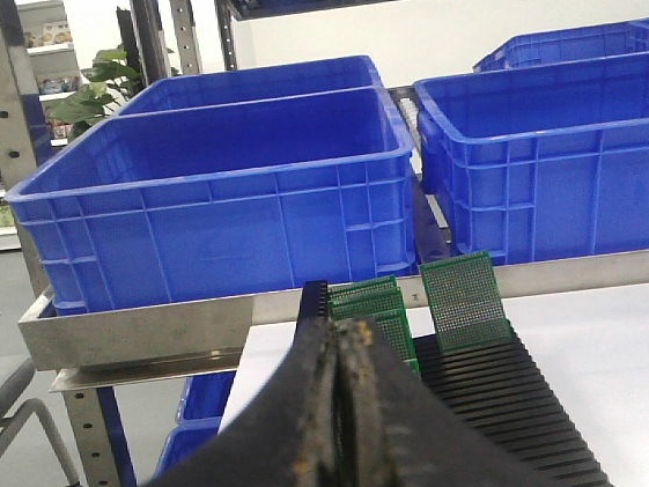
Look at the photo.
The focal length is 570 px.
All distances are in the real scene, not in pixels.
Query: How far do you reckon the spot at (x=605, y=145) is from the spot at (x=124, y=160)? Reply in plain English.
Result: Measured point to point, the spot at (x=605, y=145) and the spot at (x=124, y=160) are 0.670 m apart.
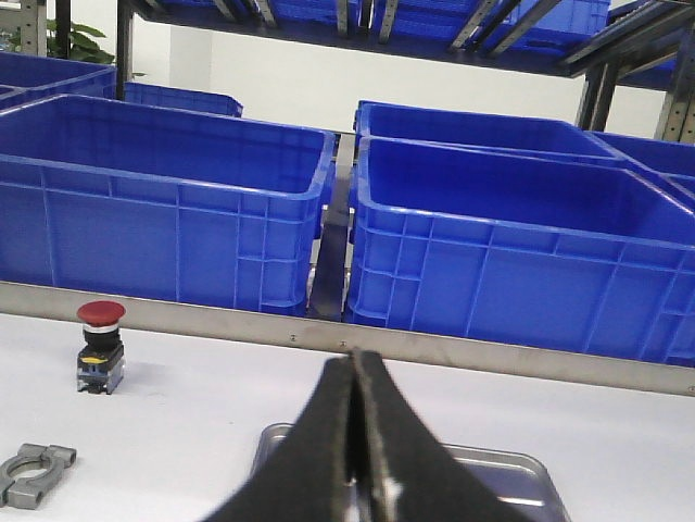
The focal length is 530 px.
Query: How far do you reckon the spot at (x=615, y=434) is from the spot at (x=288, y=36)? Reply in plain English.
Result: Measured point to point, the spot at (x=615, y=434) and the spot at (x=288, y=36) are 2.102 m apart.
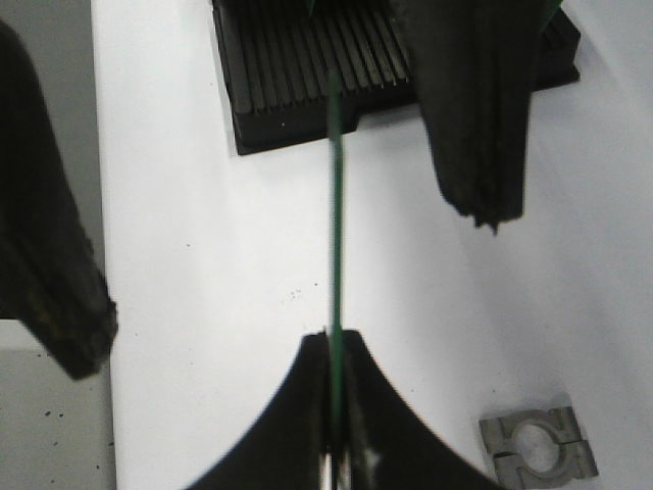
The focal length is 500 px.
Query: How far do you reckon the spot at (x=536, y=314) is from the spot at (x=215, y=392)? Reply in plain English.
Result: Measured point to point, the spot at (x=536, y=314) and the spot at (x=215, y=392) are 0.205 m apart.
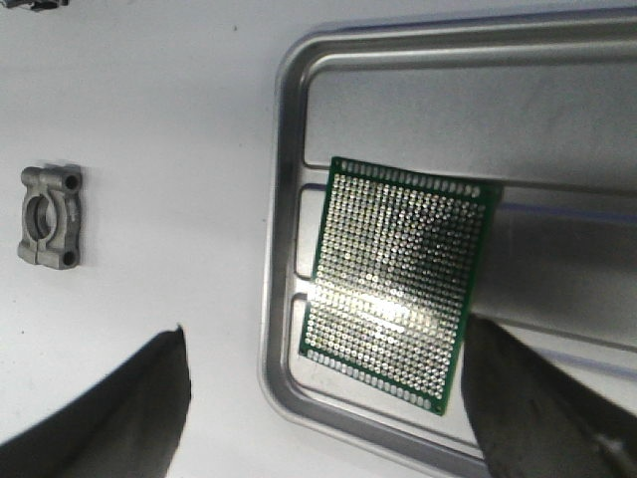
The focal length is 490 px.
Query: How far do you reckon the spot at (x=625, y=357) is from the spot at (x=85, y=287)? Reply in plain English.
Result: Measured point to point, the spot at (x=625, y=357) and the spot at (x=85, y=287) are 0.248 m apart.
